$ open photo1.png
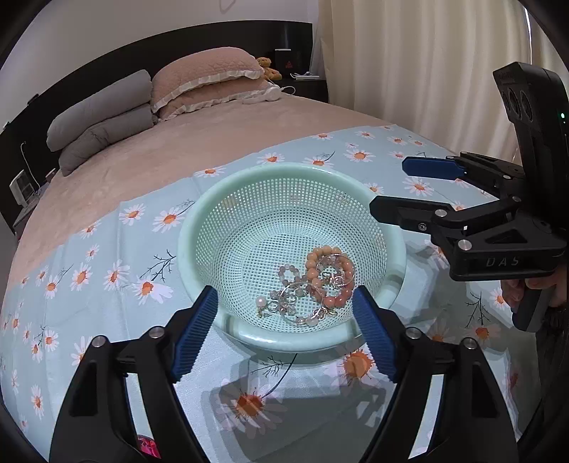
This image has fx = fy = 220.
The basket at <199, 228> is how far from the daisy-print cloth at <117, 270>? Close to 17.1 centimeters.
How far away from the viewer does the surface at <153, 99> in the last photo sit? It's about 83.7 centimeters away.
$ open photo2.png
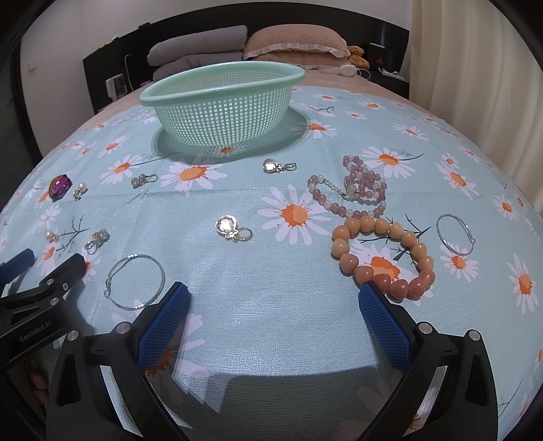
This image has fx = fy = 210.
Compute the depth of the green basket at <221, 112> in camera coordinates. Somewhere near 16.7 centimeters.
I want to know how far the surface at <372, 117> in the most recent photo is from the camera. 29.9 centimeters or so.
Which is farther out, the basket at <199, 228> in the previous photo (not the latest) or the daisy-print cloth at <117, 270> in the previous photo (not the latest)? The daisy-print cloth sits farther back.
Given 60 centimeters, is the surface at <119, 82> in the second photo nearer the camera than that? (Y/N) N.
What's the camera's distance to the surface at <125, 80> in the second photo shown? About 108.9 centimeters from the camera.
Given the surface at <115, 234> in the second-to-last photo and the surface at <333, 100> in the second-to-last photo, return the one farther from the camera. The surface at <333, 100> in the second-to-last photo, I'd say.
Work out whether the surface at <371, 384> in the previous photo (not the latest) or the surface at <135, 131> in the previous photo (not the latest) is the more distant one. The surface at <135, 131> in the previous photo (not the latest) lies farther out.
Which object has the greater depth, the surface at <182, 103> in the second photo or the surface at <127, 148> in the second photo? the surface at <127, 148> in the second photo
